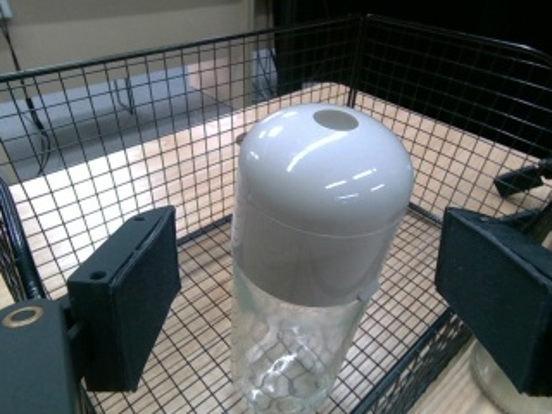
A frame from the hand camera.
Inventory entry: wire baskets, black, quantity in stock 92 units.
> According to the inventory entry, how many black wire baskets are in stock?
The entry says that 92 units are in stock.
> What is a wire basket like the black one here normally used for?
It is normally used for holding, storing or carrying things.
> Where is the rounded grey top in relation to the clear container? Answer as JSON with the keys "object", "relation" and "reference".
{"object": "rounded grey top", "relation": "on", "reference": "clear container"}
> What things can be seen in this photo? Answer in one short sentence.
There is a black wire basket, a clear container with a rounded grey top, a pale wooden surface and two dark gripper jaws.
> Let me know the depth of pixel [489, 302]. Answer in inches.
I'd estimate 2.9 inches.
